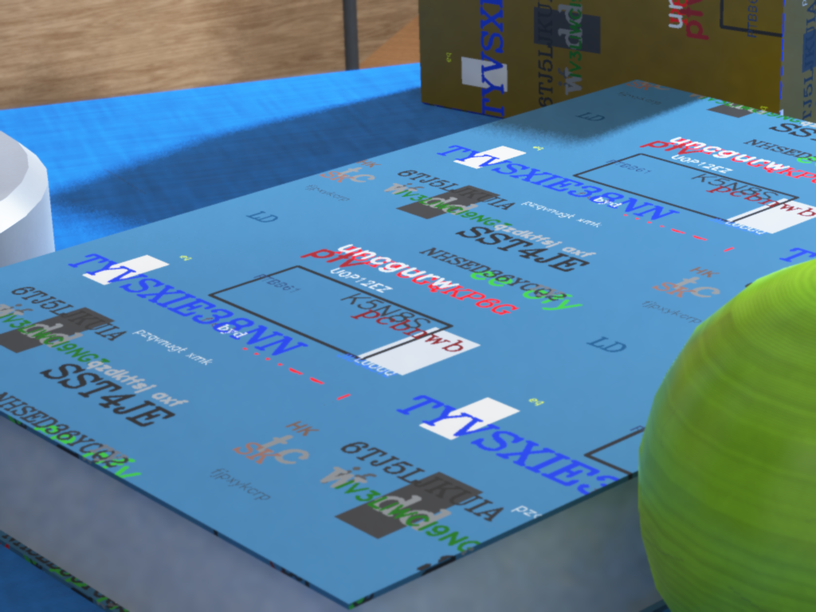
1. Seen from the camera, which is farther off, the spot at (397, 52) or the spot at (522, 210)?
The spot at (397, 52).
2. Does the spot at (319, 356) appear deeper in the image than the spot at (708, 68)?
No.
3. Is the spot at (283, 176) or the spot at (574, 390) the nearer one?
The spot at (574, 390).
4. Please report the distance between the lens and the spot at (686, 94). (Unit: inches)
21.1 in.
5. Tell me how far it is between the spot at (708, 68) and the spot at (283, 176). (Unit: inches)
4.7 in.
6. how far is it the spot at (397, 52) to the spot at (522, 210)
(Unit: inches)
61.2 in.
